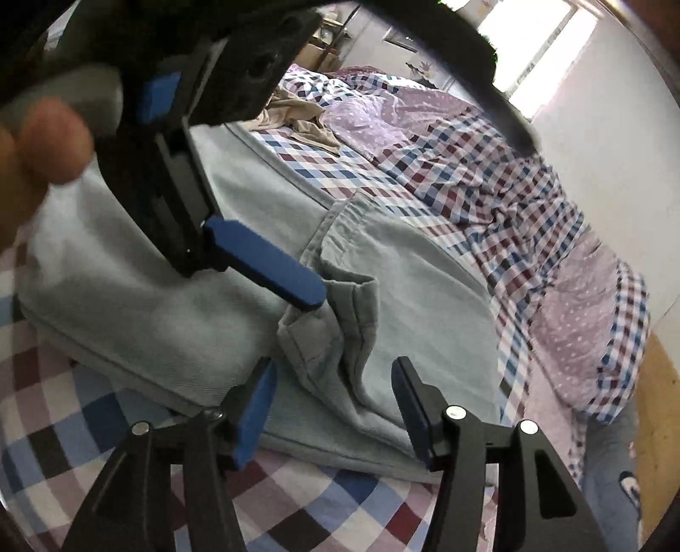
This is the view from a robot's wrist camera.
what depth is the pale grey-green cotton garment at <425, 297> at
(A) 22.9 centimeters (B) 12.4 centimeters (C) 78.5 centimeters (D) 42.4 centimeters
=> A
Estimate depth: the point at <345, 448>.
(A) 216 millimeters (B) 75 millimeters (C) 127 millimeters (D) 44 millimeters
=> C
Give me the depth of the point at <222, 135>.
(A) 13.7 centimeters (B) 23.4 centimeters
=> B
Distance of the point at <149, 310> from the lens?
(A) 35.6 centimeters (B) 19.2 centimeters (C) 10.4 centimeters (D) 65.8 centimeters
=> C
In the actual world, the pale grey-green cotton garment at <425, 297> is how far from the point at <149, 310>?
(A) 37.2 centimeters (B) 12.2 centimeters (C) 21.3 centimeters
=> C
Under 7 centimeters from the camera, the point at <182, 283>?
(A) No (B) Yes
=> A
